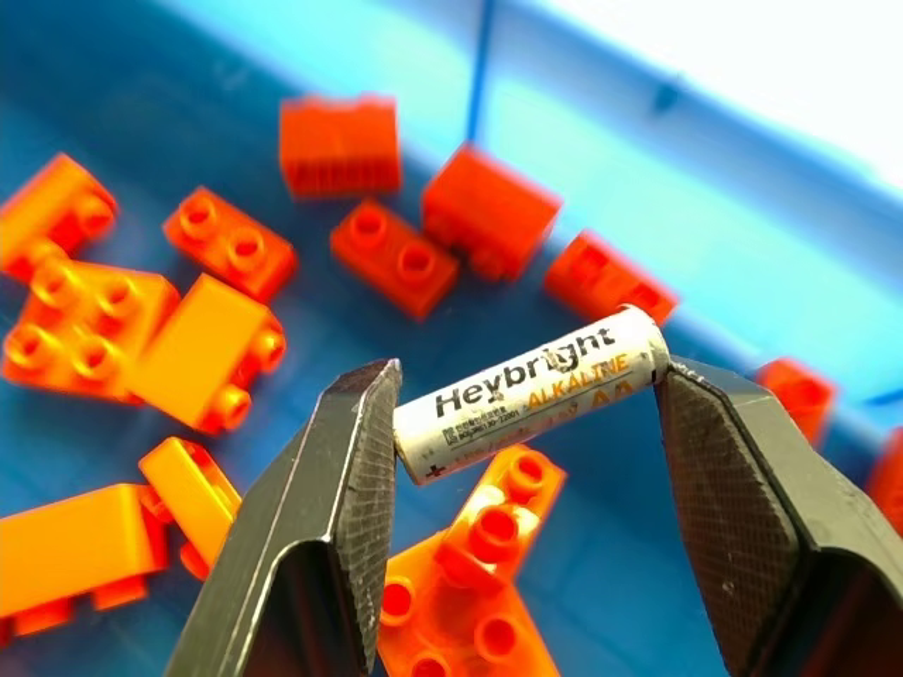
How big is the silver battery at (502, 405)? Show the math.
Real size ~ 4.9 cm
Endpoints: (399, 451), (661, 335)
Size in pixels = sqrt((661 - 399)**2 + (451 - 335)**2) = 287 px
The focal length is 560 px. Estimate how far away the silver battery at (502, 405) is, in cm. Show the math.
Depth = focal length * real size / size in pixels = 560 * 4.9 / 287 = 9.6 cm
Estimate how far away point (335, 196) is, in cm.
16.0
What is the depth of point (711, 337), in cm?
14.6
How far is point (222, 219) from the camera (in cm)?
14.8
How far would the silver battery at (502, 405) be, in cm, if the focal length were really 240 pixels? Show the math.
Depth = focal length * real size / size in pixels = 240 * 4.9 / 287 = 4.1 cm
